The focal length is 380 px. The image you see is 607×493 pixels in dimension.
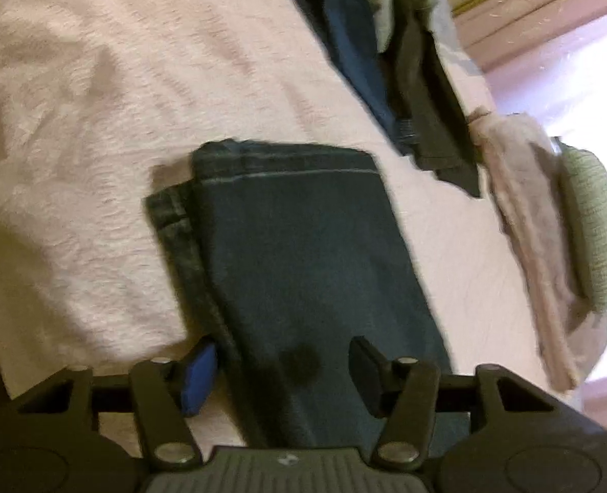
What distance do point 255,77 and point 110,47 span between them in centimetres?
11.6

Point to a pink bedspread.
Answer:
(92, 107)

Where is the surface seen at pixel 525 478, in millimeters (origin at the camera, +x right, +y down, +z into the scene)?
(39, 40, 48)

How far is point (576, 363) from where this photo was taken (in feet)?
2.465

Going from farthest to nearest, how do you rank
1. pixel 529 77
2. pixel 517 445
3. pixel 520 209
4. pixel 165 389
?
pixel 529 77
pixel 520 209
pixel 165 389
pixel 517 445

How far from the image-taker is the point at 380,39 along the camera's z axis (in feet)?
1.663

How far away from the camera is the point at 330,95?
345 millimetres

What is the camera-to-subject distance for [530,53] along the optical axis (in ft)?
4.863

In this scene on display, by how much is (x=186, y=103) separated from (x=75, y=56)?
0.243 ft

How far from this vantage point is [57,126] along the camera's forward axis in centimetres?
15.3

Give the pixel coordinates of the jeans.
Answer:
(297, 255)

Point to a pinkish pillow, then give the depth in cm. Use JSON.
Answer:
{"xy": [527, 214], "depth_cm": 75.7}

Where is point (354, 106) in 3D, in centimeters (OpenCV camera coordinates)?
(5.3, -14.8, 37.8)

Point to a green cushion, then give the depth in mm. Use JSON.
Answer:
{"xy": [591, 229], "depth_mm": 715}

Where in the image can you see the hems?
(276, 163)

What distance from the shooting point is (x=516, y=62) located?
60.94 inches

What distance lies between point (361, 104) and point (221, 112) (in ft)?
0.711

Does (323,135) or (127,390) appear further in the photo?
(323,135)

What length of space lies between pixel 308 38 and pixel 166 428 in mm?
389

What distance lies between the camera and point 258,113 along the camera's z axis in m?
0.254

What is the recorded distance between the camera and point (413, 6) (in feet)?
1.763

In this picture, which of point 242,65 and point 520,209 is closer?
point 242,65
